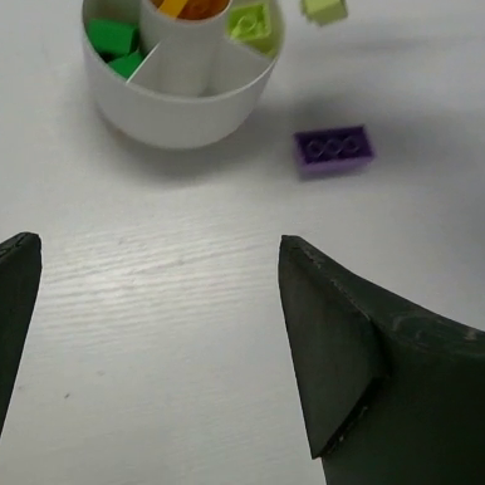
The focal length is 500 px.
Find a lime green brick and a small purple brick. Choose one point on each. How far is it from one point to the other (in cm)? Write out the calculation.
Lime green brick: pixel (323, 0), depth ≈ 28.5 cm
Small purple brick: pixel (326, 151), depth ≈ 40.9 cm
Gap in the image plane ≈ 8.8 cm
Depth gap = 40.9 − 28.5 = 12.4 cm
Distance = √(gap in the image plane² + depth gap²) = √(8.8² + 12.4²) = 15.2 cm
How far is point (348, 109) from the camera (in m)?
0.45
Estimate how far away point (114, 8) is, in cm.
37.8
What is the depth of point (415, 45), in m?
0.49
